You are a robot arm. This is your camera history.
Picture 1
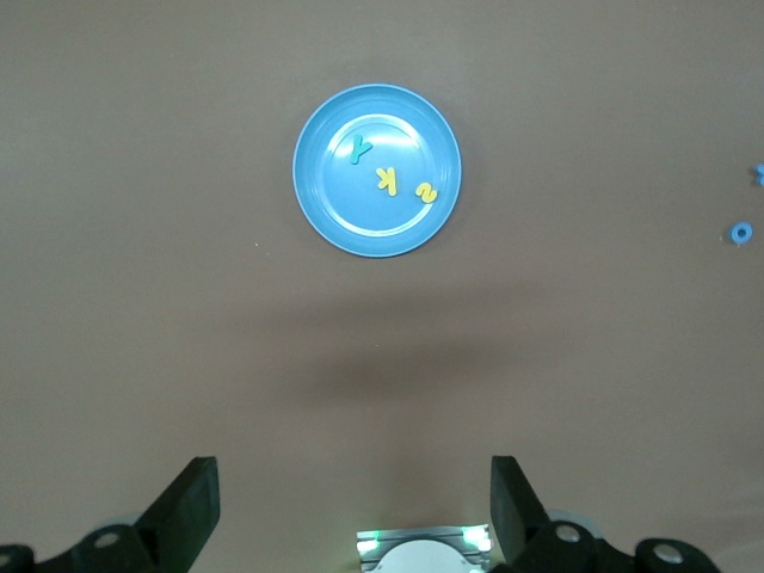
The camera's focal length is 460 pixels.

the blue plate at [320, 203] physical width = 0.199 m
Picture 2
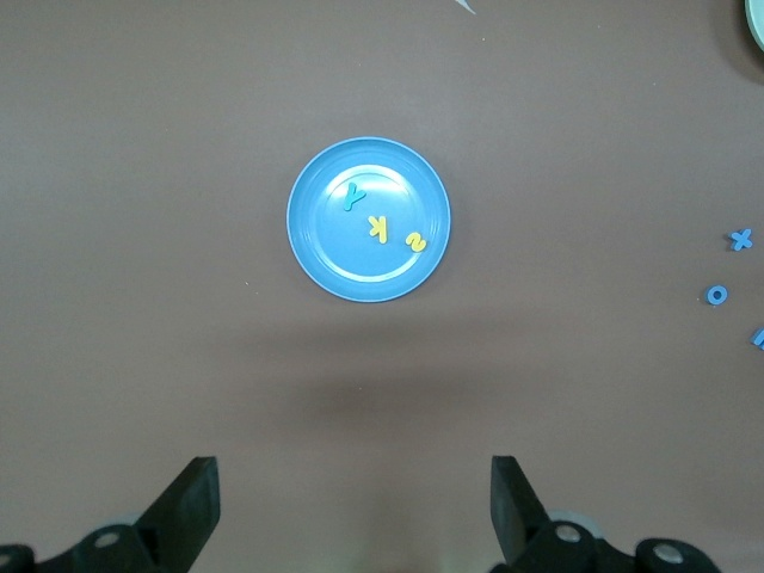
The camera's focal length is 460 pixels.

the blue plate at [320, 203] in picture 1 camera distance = 0.563 m
